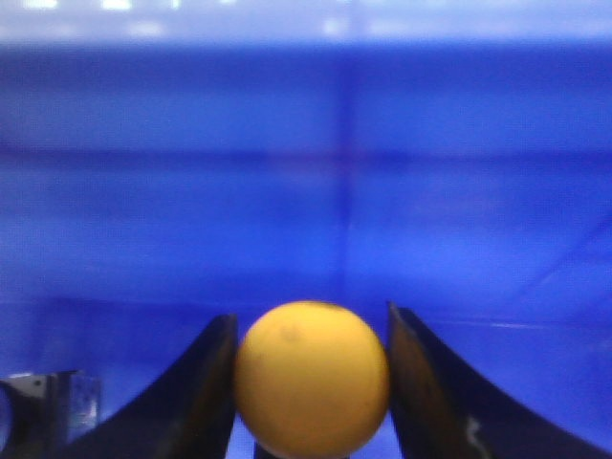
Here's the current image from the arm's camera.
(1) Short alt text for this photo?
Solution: Round orange object between dark gripper fingers, blue background
(2) Estimate the distance that separates the spot at <484, 128> and the spot at pixel <312, 378>.
Solution: 61 mm
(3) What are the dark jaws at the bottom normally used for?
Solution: Gripping and holding objects
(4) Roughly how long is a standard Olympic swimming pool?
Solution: 50 metres
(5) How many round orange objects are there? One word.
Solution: One
